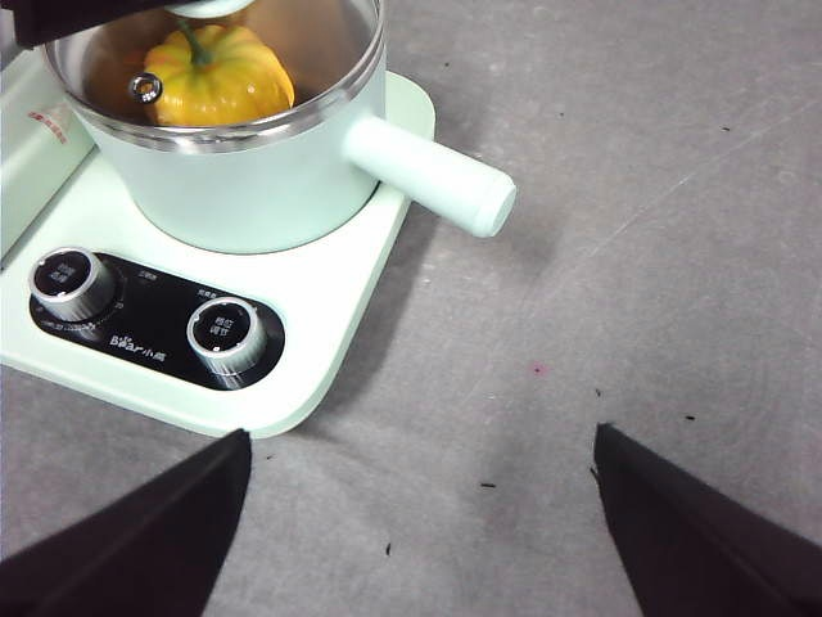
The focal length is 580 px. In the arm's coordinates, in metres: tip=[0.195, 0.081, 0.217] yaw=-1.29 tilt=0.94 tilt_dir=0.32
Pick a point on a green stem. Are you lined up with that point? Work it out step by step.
Green stem: at (201, 57)
Where the gripper would land, going straight down: (434, 582)
Gap right in the image ≈ -0.125 m
Gap up in the image ≈ 0.240 m
Image right, in the arm's axes = (cos(yaw), sin(yaw)) = (cos(-1.29), sin(-1.29)) = (0.277, -0.961)
Image up, in the arm's axes = (-sin(yaw), cos(yaw)) = (0.961, 0.277)
Move = gap right * image right + gap up * image up = -0.125 * (0.277, -0.961) + 0.240 * (0.961, 0.277) = (0.196, 0.187) m
Goal = tip + move = (0.195, 0.081) + (0.196, 0.187) = (0.391, 0.268) m
Distance to move = sqrt(0.196^2 + 0.187^2) = 0.271 m
Lined up (within 0.02 m)? 0.271 >= 0.02, so no
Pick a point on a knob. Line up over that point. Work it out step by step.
Knob: at (69, 282)
Where the gripper would land, going straight down: (434, 582)
Gap right in the image ≈ -0.175 m
Gap up in the image ≈ 0.118 m
Image right, in the arm's axes = (cos(yaw), sin(yaw)) = (cos(-1.29), sin(-1.29)) = (0.277, -0.961)
Image up, in the arm's axes = (-sin(yaw), cos(yaw)) = (0.961, 0.277)
Move = gap right * image right + gap up * image up = -0.175 * (0.277, -0.961) + 0.118 * (0.961, 0.277) = (0.065, 0.201) m
Goal = tip + move = (0.195, 0.081) + (0.065, 0.201) = (0.260, 0.282) m
Distance to move = sqrt(0.065^2 + 0.201^2) = 0.211 m
Already lined up (within 0.02 m)? 0.211 >= 0.02, so no
